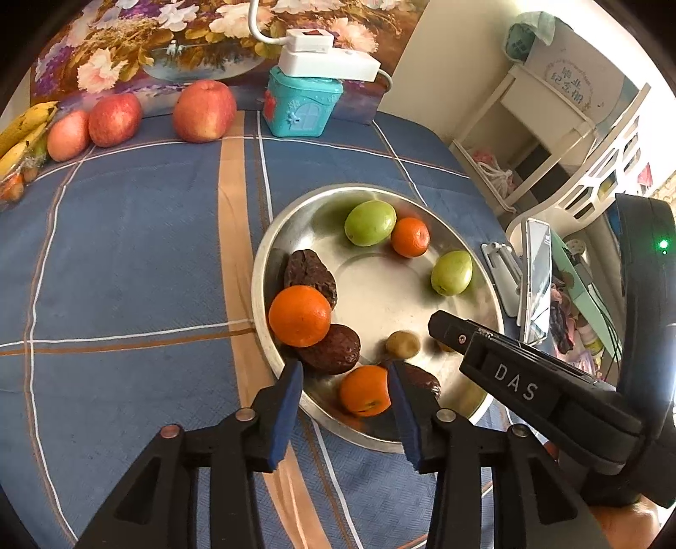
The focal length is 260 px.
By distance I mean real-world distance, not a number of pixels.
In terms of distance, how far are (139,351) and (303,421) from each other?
0.123m

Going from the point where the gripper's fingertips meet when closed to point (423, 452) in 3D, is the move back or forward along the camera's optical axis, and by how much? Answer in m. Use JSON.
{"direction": "back", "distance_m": 0.068}

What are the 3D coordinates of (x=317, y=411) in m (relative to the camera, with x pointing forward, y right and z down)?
(0.134, -0.013, 0.064)

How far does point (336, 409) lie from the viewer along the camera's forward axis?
6.22 inches

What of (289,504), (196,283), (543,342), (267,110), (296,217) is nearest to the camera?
(289,504)

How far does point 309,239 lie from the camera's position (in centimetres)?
21.1

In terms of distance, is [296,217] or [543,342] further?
[543,342]

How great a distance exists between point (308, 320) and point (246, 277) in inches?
2.91

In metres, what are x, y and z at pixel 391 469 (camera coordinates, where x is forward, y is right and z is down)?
(0.161, 0.037, 0.129)

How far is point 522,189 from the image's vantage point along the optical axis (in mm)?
380

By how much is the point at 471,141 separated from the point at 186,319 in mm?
645

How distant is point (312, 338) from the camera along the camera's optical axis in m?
0.145

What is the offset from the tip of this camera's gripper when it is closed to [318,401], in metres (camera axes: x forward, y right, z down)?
(0.019, -0.014, 0.029)

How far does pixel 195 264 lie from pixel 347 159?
221 mm

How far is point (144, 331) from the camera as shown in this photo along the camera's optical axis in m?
0.140

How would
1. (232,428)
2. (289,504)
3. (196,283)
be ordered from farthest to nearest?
(196,283), (289,504), (232,428)

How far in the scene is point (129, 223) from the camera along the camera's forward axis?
0.159m

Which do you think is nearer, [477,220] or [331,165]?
[331,165]

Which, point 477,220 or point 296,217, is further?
point 477,220

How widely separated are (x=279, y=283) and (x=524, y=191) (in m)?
0.484

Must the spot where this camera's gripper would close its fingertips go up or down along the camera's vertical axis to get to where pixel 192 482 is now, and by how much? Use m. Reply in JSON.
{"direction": "down", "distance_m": 0.022}

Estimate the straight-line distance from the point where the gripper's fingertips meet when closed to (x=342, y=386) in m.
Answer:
0.043

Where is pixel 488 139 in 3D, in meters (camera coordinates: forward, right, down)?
(0.483, 0.363, -0.392)

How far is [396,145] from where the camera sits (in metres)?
0.361

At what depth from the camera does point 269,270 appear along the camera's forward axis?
0.168 m

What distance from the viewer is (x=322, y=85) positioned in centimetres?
22.0

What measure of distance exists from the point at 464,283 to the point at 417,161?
0.239m
